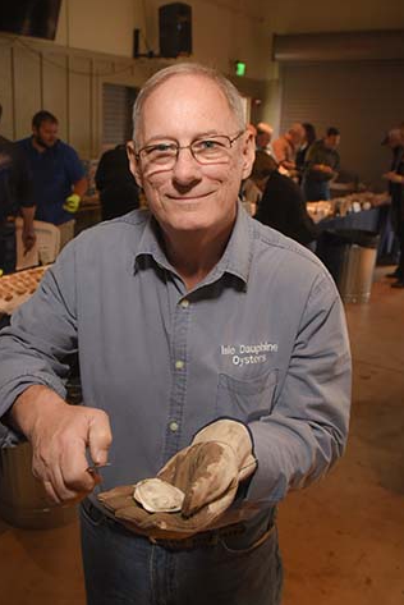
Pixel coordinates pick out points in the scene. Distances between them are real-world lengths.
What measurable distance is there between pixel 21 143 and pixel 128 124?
11.5 feet

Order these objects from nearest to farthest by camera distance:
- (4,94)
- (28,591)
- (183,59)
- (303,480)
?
(303,480)
(28,591)
(4,94)
(183,59)

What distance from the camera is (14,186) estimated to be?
12.9ft

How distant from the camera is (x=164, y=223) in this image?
1.12m

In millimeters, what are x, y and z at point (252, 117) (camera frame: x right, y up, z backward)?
(926, 3411, -10883)

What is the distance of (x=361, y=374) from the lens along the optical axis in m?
4.58

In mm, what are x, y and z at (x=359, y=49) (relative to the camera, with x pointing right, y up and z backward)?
(2618, 4205, -9864)

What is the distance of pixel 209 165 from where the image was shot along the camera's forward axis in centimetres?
109

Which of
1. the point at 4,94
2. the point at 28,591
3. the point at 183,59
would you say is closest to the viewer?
the point at 28,591

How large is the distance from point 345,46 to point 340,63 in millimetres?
347

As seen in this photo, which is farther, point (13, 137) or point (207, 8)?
point (207, 8)

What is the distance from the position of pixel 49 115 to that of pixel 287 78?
711 cm

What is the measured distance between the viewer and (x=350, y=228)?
6833 mm

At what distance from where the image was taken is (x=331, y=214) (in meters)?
6.62

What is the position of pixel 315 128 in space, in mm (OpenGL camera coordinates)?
(2032, 3132, -10703)

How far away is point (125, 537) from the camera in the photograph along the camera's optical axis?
1245mm

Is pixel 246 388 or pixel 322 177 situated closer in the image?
pixel 246 388

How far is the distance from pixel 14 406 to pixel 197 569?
49 cm

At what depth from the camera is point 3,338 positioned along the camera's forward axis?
123 cm

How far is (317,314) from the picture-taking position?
3.71 feet

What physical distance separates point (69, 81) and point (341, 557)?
632 cm

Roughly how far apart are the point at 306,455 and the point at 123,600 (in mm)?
557
